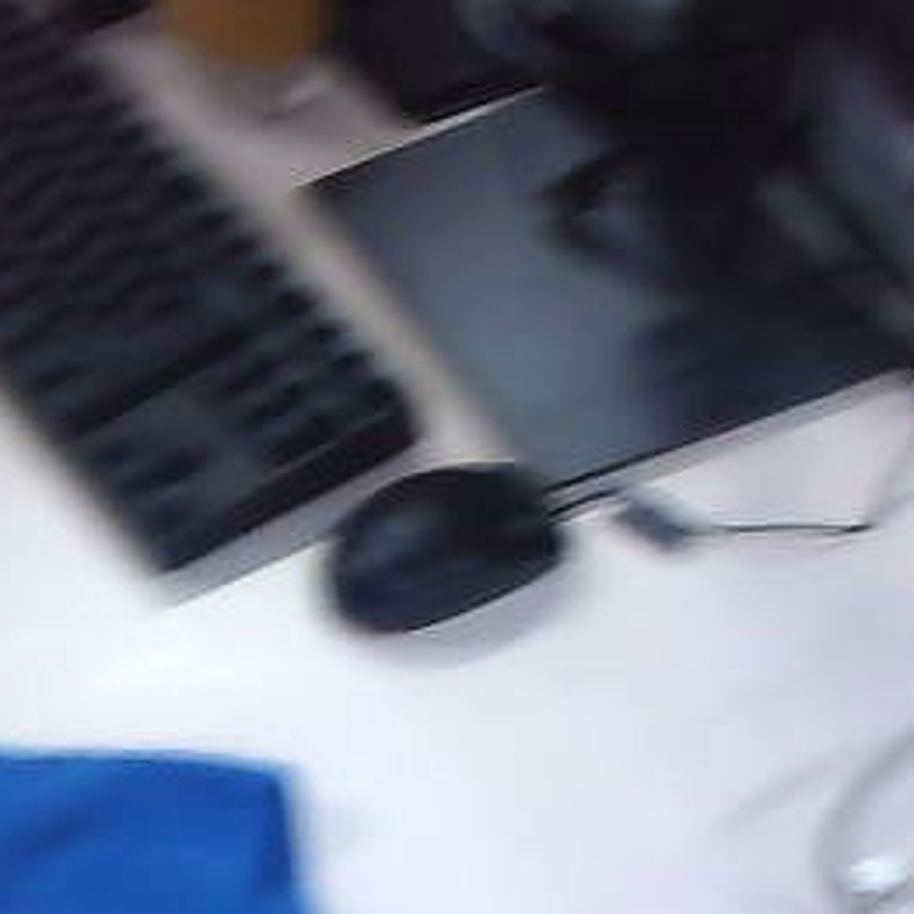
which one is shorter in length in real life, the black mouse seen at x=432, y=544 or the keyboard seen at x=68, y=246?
the black mouse
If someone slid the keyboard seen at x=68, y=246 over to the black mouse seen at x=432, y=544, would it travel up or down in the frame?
down
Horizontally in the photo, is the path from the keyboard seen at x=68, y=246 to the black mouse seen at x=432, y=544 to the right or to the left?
right
